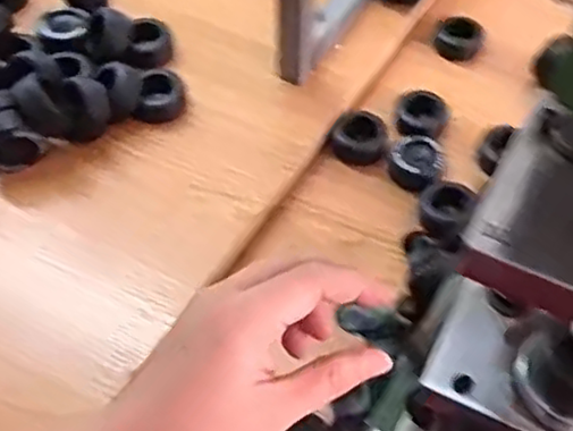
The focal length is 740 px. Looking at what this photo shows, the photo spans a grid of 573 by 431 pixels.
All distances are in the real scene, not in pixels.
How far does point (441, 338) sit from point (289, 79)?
0.355 metres

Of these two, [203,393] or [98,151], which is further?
[98,151]

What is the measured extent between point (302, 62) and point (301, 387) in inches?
15.64

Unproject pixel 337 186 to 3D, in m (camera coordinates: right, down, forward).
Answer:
(0.044, -0.025, 0.635)

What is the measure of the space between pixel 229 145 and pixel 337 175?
0.308 ft

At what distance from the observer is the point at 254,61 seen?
0.677 metres

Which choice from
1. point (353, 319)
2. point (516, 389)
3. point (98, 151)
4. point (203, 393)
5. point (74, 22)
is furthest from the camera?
point (74, 22)

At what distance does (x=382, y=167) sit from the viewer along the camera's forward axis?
64.8 cm

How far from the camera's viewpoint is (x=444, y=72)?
0.742m

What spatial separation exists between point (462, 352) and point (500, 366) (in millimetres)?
21

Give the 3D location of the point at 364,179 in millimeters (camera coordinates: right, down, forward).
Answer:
(68, -31, 644)

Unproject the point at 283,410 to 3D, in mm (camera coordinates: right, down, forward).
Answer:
(-1, 86, 325)

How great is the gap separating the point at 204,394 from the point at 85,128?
1.211ft

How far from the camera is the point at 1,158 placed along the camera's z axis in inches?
23.63

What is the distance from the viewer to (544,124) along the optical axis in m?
0.306

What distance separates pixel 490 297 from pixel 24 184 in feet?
1.281

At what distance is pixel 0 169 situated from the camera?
60.4 centimetres

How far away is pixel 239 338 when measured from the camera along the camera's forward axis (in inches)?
12.28

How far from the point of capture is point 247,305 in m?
0.317

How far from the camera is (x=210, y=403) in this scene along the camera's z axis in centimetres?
31.2

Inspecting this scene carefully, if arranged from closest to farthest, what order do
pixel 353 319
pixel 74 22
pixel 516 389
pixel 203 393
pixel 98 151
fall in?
pixel 203 393
pixel 516 389
pixel 353 319
pixel 98 151
pixel 74 22

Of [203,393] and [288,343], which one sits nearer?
[203,393]
